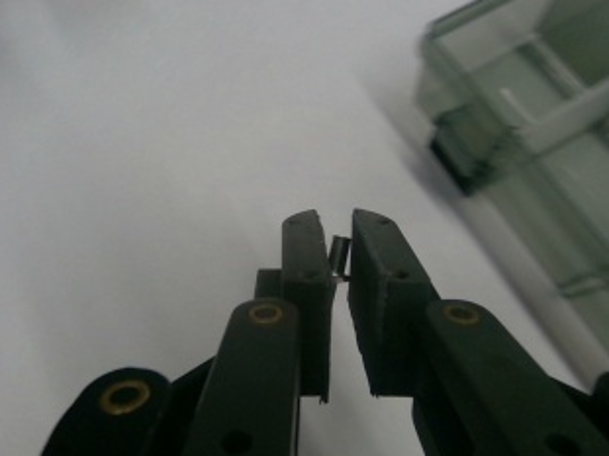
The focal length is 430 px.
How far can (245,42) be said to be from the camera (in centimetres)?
20.3

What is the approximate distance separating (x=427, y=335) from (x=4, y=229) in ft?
0.622

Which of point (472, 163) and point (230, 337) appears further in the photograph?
point (472, 163)

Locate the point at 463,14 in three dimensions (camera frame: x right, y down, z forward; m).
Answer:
(0.055, -0.074, 0.148)

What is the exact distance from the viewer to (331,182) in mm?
176

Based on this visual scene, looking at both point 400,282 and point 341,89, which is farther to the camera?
point 341,89

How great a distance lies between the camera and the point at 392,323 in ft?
0.250

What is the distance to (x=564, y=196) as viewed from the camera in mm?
123

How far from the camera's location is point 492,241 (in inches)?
6.40

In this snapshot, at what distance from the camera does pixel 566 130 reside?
0.156 meters

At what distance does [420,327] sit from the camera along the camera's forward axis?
0.072 meters

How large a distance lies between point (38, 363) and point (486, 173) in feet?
0.595

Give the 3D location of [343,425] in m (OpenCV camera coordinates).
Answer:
(0.013, 0.068, 0.147)

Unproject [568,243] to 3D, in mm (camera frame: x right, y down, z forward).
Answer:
(80, 5, 130)

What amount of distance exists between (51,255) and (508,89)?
20.6 centimetres

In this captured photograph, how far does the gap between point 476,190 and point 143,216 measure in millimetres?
134

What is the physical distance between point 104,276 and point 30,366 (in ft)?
0.144

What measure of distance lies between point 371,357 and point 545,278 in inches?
4.18

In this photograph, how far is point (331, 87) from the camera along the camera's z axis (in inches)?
7.51

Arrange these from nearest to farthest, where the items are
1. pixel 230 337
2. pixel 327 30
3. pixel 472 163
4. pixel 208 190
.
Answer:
pixel 230 337
pixel 472 163
pixel 208 190
pixel 327 30

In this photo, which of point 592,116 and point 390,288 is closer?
point 390,288

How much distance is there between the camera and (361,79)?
191 mm

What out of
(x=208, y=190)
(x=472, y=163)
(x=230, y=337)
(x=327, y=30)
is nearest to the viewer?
(x=230, y=337)
